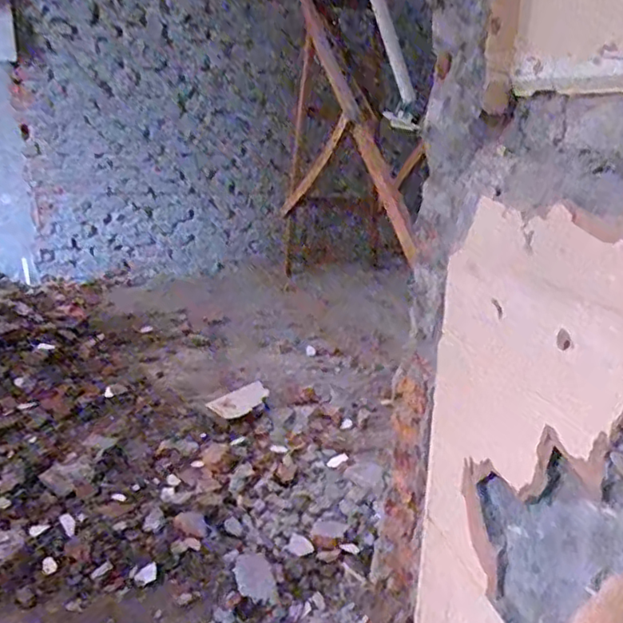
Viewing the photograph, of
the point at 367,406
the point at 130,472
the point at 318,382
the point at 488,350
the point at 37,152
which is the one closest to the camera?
the point at 488,350

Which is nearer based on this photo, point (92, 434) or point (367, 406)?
point (92, 434)

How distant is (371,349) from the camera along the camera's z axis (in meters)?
2.34

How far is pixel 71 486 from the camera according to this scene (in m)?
1.41

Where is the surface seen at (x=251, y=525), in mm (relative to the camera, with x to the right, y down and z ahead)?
(-136, 482, 1366)

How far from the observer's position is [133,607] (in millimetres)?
1179

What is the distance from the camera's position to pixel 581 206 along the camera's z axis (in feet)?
1.97

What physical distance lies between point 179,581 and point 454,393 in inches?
28.39

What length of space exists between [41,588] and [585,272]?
1168mm

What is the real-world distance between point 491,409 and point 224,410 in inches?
45.54

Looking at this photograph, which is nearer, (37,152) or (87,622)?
(87,622)

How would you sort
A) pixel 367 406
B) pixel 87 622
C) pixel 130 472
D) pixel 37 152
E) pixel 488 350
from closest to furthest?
pixel 488 350
pixel 87 622
pixel 130 472
pixel 367 406
pixel 37 152

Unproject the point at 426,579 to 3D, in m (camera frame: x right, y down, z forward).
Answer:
(0.192, 0.448, 1.012)

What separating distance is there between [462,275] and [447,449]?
27.5 cm

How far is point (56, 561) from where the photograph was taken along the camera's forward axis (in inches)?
48.80

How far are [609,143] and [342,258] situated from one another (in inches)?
86.16

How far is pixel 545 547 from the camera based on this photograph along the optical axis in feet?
2.37

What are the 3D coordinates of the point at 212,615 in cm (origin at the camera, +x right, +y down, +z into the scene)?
(-18.9, 57.7, 115.0)

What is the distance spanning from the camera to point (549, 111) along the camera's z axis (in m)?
0.74

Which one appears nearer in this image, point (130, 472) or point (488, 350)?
point (488, 350)

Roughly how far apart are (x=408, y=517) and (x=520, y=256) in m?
0.58

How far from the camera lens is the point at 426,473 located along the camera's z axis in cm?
97.9

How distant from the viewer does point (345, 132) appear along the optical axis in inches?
94.62
